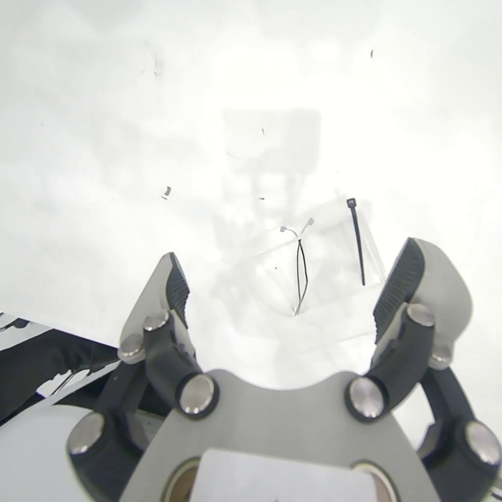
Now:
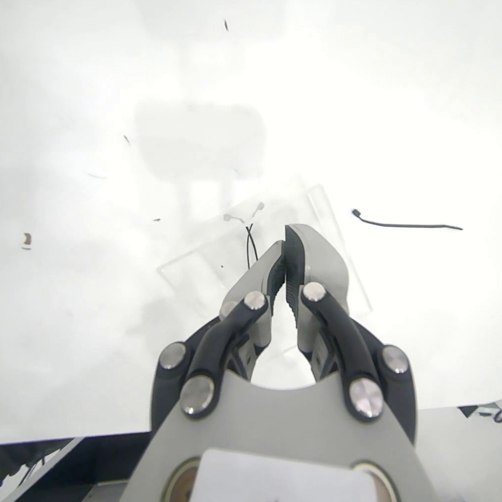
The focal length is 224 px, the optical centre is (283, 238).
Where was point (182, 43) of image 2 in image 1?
[332, 64]
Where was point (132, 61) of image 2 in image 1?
[290, 73]
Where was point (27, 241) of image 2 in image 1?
[167, 193]
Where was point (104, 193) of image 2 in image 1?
[232, 169]
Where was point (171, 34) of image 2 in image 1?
[327, 55]
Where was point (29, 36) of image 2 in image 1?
[223, 42]
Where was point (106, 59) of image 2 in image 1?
[271, 69]
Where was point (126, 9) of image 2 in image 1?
[300, 33]
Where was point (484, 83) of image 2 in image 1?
out of view
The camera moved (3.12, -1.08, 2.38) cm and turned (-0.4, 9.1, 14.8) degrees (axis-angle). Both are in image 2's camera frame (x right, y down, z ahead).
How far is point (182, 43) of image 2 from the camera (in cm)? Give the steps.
Same point in image 1: (332, 64)
Lens distortion: small
Corrected for the turn = (332, 64) rotated by (0.4, -9.1, -14.8) degrees = (250, 60)
Shift in x = 250 − 182 = 68 px
Pixels from centre = 250 − 283 = -33 px
Depth = (focal length × move right − pixels from centre × move ahead) ÷ shift = (224 × 3.12 − (-33) × 2.38) ÷ 68 = (698.88 − (-78.54)) ÷ 68 = 777.42 ÷ 68 = 11.4 cm
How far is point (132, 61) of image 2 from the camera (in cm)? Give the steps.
Same point in image 1: (290, 73)
Lens distortion: small
Corrected for the turn = (290, 73) rotated by (0.4, -9.1, -14.8) degrees = (211, 75)
Shift in x = 211 − 132 = 79 px
Pixels from centre = 211 − 283 = -72 px
Depth = (focal length × move right − pixels from centre × move ahead) ÷ shift = (224 × 3.12 − (-72) × 2.38) ÷ 79 = (698.88 − (-171.36)) ÷ 79 = 870.24 ÷ 79 = 11.0 cm
